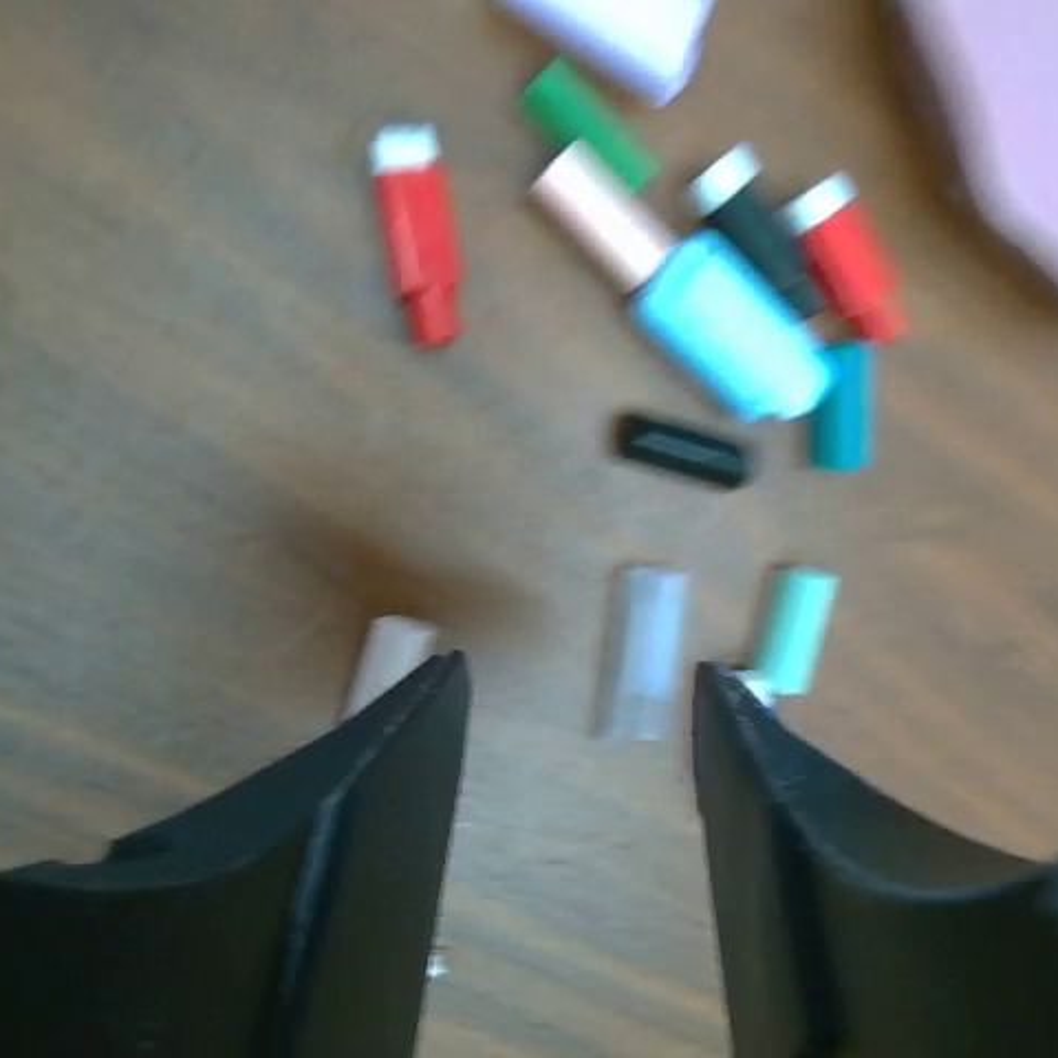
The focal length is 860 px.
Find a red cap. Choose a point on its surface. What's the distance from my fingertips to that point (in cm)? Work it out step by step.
Where the fingertips would meet: at (579, 678), depth ≈ 14.8 cm
Red cap: at (417, 232), depth ≈ 16.6 cm
Forward = object depth - fingertip depth = 16.6 - 14.8 = 1.8 cm
Right of the fingertips ≈ -3.2 cm
Down from the fingertips ≈ -8.3 cm
Straight-line distance = √(forward² + right² + down²) = √(1.8² + (-3.2)² + (-8.3)²) = 9.1 cm
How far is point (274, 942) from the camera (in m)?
0.066
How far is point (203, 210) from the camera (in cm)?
16.3
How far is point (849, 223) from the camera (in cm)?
19.8
